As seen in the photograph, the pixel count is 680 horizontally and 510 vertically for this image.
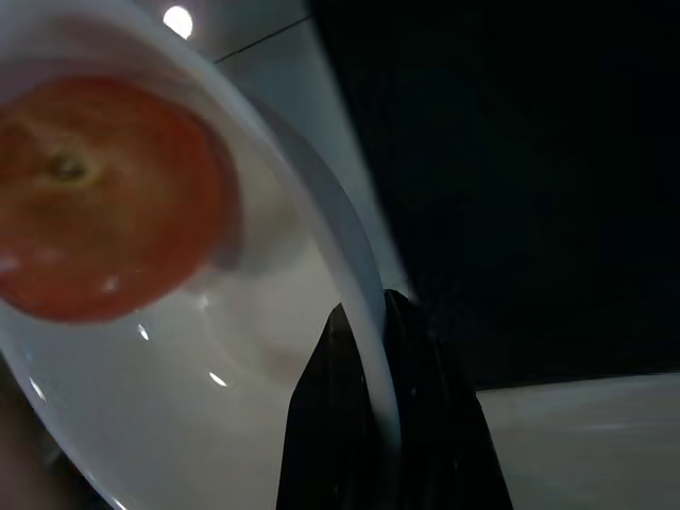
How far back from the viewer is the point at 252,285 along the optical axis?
14.4 cm

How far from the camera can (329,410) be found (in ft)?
0.21

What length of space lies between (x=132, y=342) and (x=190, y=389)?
0.03 metres

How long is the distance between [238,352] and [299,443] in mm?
95

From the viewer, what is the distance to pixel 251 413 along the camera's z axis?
0.15 m

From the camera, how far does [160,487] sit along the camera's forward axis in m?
0.14

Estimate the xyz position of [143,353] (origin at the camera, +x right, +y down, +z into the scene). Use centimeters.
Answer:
(-7.3, 3.6, 15.7)

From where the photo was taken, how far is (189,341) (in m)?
0.16

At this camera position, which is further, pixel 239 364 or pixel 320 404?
pixel 239 364

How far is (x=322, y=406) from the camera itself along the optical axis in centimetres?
6.6

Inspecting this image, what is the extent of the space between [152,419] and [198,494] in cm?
3.1

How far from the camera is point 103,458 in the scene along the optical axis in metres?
0.14

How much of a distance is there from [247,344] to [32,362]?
69 mm

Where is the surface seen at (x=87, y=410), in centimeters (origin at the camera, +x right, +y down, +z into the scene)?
(-8.8, 5.4, 14.7)

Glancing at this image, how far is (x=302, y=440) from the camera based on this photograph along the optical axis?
0.06 metres

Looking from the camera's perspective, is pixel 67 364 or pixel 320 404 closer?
pixel 320 404

